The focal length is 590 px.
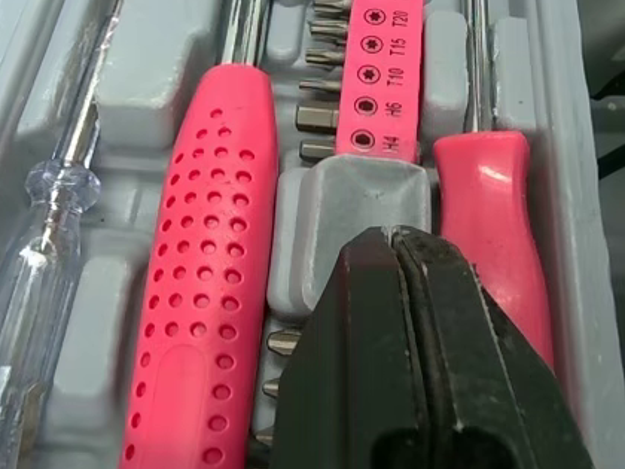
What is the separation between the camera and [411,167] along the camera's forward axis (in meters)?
0.109

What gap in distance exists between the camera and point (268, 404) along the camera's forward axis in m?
0.102

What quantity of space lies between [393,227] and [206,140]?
0.039 m

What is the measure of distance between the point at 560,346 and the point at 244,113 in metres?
0.071

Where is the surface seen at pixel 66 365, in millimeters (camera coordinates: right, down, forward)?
(-42, 22, 103)

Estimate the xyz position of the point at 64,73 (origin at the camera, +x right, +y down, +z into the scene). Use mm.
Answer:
(-49, -32, 117)

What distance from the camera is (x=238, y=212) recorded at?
104 mm

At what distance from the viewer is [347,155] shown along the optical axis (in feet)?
0.363

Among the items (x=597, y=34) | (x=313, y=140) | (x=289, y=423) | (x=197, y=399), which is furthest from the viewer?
(x=597, y=34)

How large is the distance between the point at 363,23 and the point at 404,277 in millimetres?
66

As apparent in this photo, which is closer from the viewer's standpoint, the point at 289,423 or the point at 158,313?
the point at 289,423

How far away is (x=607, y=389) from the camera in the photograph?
97 millimetres

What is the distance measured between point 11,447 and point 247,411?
0.039 m

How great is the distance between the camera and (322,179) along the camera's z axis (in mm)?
109

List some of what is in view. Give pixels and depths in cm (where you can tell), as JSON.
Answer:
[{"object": "pink screwdriver", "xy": [496, 218], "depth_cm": 10.7}, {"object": "hammer", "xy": [207, 279], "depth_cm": 10.2}, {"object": "clear screwdriver", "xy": [14, 338]}]

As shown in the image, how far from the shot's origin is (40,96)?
11.4 cm

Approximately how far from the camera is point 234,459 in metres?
0.094
